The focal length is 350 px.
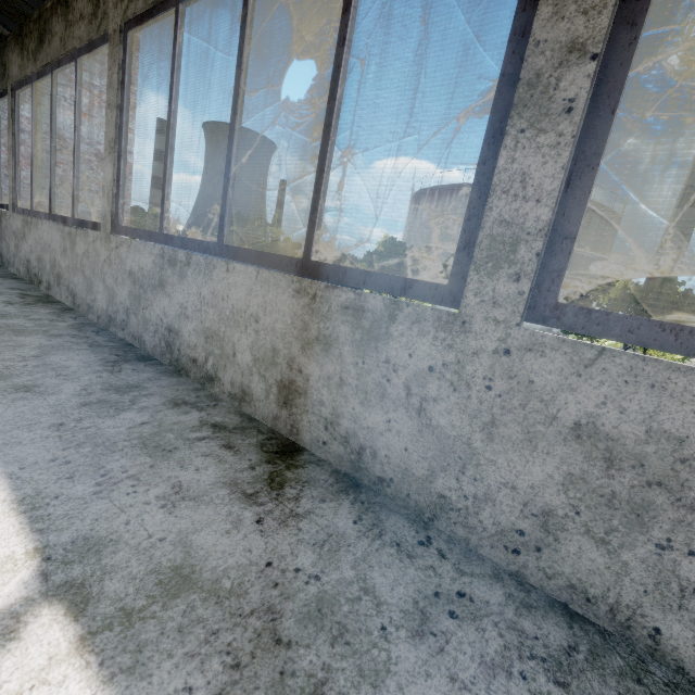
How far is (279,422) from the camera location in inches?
71.1

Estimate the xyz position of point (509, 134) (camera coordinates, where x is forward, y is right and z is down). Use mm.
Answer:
(1099, 513, -675)

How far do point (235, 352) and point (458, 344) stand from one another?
1.29 metres

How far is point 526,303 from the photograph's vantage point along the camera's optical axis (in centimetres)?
111

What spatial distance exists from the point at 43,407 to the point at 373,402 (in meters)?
1.52

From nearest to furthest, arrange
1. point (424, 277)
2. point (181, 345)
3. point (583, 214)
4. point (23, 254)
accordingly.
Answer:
point (583, 214) < point (181, 345) < point (23, 254) < point (424, 277)

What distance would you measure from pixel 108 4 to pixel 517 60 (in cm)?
333

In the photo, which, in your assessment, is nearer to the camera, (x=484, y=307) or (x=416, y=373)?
(x=484, y=307)

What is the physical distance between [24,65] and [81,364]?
4301mm

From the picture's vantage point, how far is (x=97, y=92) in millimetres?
10008

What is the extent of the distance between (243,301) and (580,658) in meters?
1.89

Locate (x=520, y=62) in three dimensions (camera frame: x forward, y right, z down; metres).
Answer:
(1.09, 0.54, -0.90)

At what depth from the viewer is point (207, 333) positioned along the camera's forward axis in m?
2.14

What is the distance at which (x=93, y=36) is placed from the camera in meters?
2.86

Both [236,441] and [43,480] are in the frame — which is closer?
[43,480]

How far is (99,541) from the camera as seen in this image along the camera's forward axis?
988 millimetres

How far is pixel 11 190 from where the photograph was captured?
4.62 metres

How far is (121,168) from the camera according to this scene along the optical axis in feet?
9.06

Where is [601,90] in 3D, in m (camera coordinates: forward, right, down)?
(0.98, 0.72, -0.73)

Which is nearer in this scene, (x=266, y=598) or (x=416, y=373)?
(x=266, y=598)

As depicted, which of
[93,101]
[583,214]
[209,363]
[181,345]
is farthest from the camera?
[93,101]

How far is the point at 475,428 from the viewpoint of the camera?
1216 millimetres

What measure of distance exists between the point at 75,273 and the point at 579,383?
165 inches
